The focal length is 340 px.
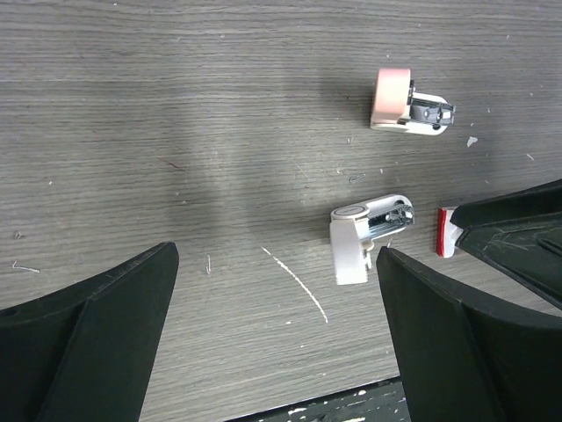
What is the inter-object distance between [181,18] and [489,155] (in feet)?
0.809

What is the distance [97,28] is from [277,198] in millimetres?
139

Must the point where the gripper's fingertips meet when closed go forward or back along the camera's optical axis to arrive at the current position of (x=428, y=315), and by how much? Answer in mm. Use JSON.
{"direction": "back", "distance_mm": 51}

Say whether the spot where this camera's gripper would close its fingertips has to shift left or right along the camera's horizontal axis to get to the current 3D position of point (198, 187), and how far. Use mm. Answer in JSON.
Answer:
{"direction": "left", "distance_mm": 49}

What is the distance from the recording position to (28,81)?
17.8 cm

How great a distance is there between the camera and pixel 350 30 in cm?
22.4

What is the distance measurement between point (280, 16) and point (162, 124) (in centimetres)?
9.8

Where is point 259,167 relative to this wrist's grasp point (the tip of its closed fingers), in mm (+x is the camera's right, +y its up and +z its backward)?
(-12, 46, -72)

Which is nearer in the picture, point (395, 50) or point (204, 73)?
point (204, 73)

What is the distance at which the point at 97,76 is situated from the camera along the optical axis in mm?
187

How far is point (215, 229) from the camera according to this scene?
0.220 m

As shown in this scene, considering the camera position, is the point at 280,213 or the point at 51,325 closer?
the point at 51,325

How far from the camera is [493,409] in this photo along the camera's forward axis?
0.072 metres

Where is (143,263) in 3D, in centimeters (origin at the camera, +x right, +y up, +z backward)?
(-4.6, -1.7, -11.6)

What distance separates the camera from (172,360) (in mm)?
227

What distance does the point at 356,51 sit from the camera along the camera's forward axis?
0.745 feet

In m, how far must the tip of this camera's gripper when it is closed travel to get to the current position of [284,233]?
0.085

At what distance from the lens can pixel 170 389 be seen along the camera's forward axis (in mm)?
230

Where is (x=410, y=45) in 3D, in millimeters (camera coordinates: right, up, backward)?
(90, 116, -238)

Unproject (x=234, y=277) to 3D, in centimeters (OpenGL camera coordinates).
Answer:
(-3.1, -4.3, -23.0)

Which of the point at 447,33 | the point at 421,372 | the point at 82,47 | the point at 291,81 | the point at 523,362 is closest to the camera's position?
the point at 523,362

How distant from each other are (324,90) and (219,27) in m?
0.074

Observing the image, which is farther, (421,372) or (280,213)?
(280,213)

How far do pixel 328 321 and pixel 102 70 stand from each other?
0.219 m

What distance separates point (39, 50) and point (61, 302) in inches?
6.29

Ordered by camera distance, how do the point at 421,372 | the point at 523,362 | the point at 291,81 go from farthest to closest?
the point at 291,81 > the point at 421,372 > the point at 523,362

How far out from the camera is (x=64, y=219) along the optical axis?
19.4 cm
